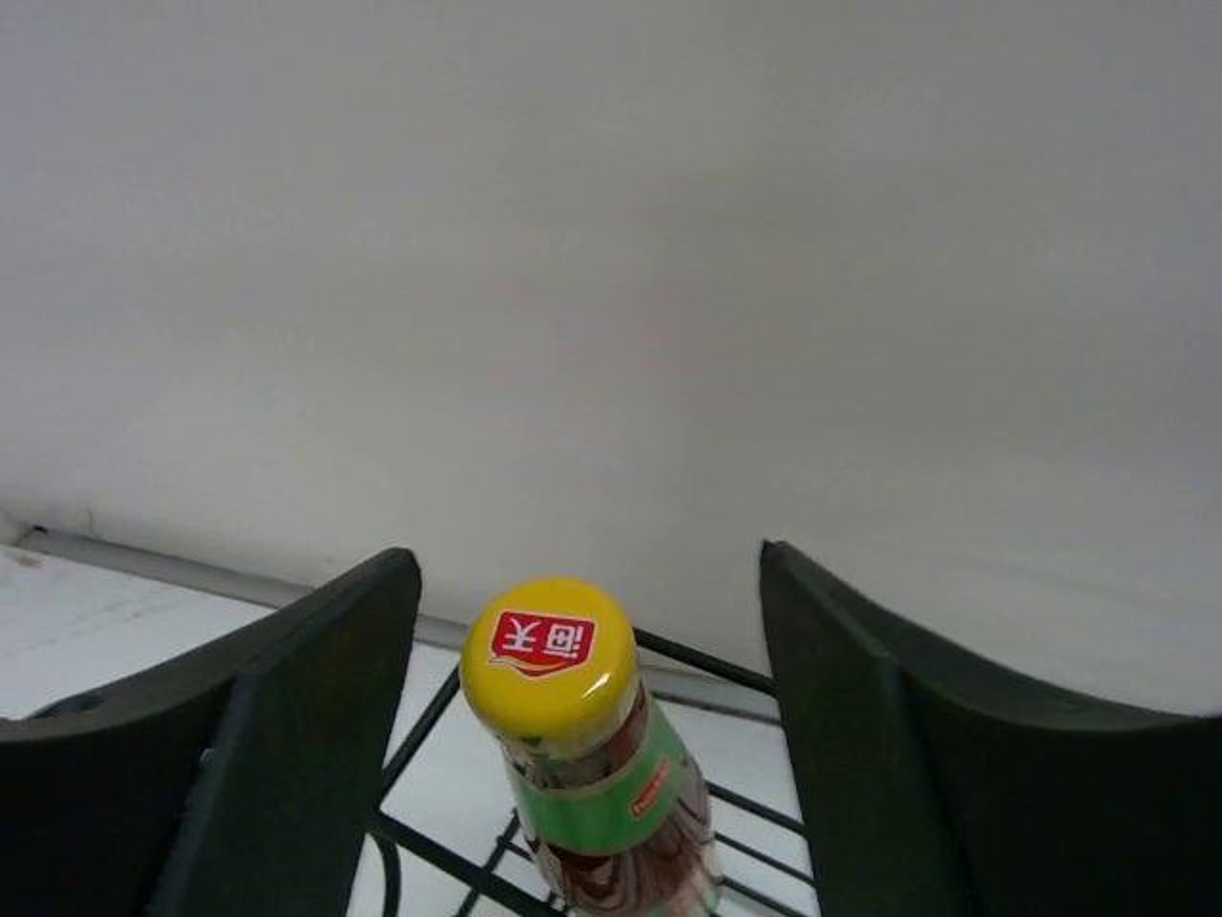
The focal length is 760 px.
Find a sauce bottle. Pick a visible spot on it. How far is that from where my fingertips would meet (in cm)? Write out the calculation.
Where the fingertips would meet: pixel (588, 561), depth ≈ 14.9 cm
Sauce bottle: pixel (573, 765), depth ≈ 14.5 cm
Ahead = object depth - fingertip depth = 14.5 - 14.9 = -0.4 cm
Right of the fingertips ≈ -0.3 cm
Down from the fingertips ≈ 3.9 cm
Total distance = √(ahead² + right² + down²) = √((-0.4)² + (-0.3)² + 3.9²) = 3.9 cm
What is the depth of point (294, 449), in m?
0.453
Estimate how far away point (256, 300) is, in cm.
36.8
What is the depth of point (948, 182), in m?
0.232
